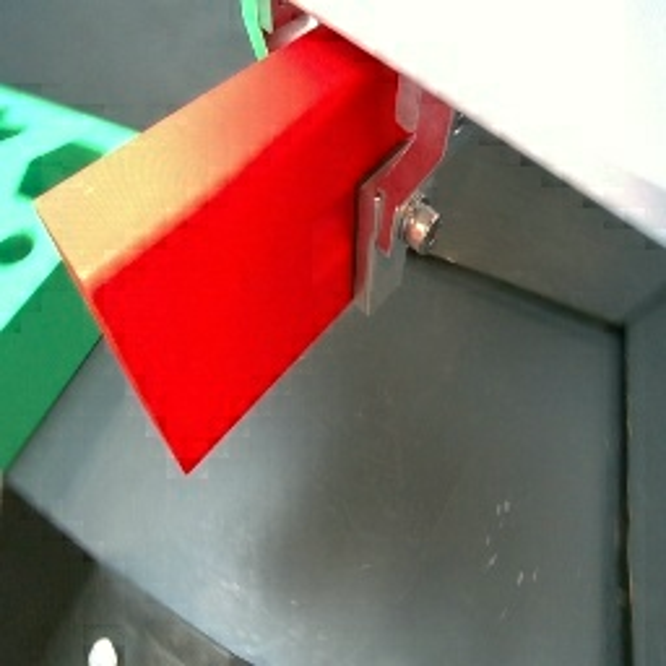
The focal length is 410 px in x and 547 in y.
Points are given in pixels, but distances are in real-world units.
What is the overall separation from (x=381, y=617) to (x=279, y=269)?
13.4 centimetres

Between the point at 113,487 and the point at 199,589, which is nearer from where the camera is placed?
the point at 199,589

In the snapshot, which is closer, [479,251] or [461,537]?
[461,537]

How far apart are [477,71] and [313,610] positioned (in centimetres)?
17.0

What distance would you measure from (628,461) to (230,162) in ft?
0.714

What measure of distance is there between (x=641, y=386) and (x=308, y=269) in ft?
0.663

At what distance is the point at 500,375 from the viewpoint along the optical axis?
0.770ft

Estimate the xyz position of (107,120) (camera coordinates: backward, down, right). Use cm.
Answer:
(-34.8, -13.8, -18.8)

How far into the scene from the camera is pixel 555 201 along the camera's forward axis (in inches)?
9.56

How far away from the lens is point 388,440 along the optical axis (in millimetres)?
216

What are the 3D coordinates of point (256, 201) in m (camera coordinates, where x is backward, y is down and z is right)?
(-0.089, -0.022, -0.015)

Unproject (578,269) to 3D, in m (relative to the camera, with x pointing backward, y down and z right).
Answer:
(-0.243, -0.029, 0.153)

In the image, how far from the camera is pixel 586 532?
0.632 ft

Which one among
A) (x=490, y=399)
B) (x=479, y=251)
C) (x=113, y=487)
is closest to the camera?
(x=113, y=487)

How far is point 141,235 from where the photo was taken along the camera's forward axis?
0.246 ft

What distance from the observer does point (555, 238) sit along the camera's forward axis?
0.245 meters

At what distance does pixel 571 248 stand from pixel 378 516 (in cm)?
16.8

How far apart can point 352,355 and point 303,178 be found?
0.153 m

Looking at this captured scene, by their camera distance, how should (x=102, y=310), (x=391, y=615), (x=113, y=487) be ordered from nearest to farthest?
1. (x=102, y=310)
2. (x=391, y=615)
3. (x=113, y=487)

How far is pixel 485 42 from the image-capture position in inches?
2.55

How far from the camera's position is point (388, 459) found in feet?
0.694

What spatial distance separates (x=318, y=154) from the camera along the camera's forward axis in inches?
3.83

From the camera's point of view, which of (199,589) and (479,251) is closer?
(199,589)
